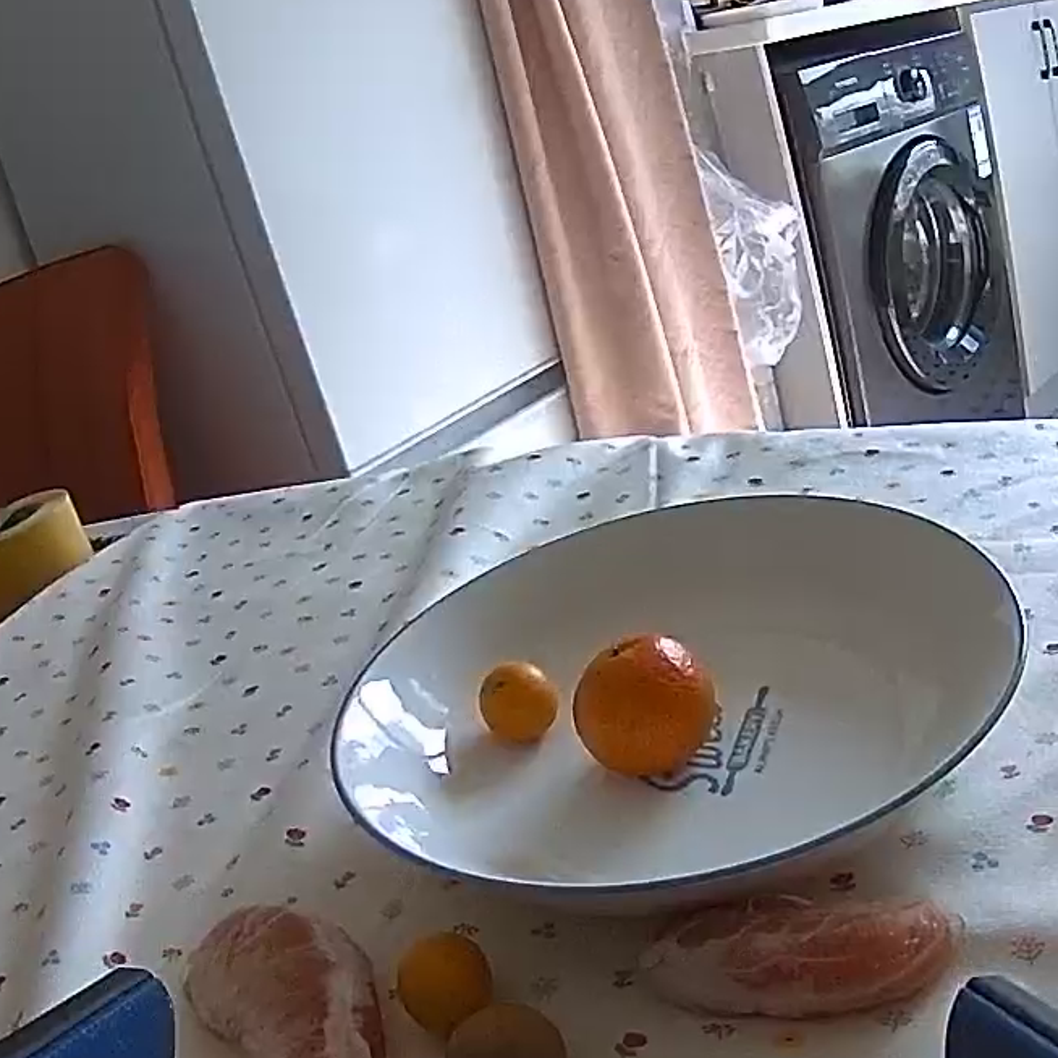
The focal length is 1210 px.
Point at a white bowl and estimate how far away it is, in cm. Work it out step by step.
Position in the image: (856, 634)
Edge pixels: (333, 774), (1022, 637)
Size in the image = sqrt((1022 - 333)**2 + (774 - 637)**2) = 702 px
True size ~ 20.0 cm
Depth = focal length * true size / size in the image = 1210 * 20.0 / 702 = 34.5 cm
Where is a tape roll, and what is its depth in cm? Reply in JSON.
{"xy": [12, 554], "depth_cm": 65.6}
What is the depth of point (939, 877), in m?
0.30
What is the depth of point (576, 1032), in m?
0.28
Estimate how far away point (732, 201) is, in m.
1.47
